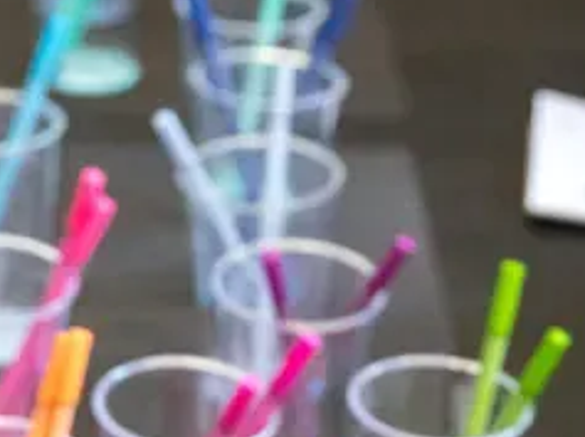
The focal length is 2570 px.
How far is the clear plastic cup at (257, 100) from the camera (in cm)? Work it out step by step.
Opposite edges: (185, 83), (348, 93)
Actual size ≈ 9.6 cm
Apparent size = √((348 − 185)² + (93 − 83)²) = 163 px
Depth = focal length × actual size / apparent size = 2570 × 9.6 / 163 = 151.4 cm
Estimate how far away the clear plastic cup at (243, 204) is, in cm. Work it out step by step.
Opposite edges: (207, 140), (207, 302)
Actual size ≈ 9.1 cm
Apparent size = 302 − 140 = 162 px
Depth = focal length × actual size / apparent size = 2570 × 9.1 / 162 = 144.4 cm
